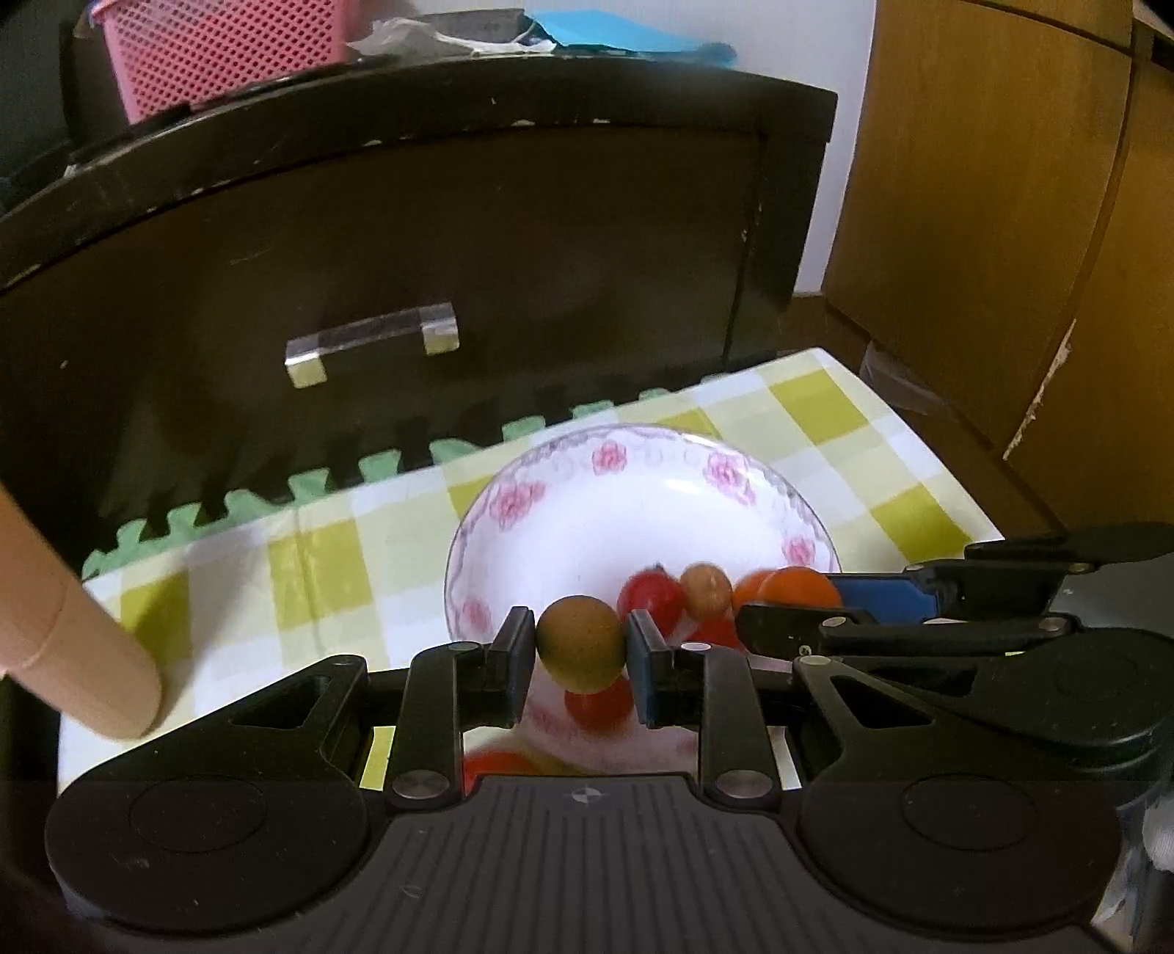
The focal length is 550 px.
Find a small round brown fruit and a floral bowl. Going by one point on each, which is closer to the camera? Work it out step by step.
Small round brown fruit: at (580, 637), depth ≈ 14.4 cm
Floral bowl: at (596, 505), depth ≈ 29.2 cm
Compare the depths: 14.4 < 29.2
Closer: small round brown fruit
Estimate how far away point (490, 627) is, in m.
0.238
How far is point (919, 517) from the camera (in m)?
0.303
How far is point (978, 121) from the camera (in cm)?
45.2
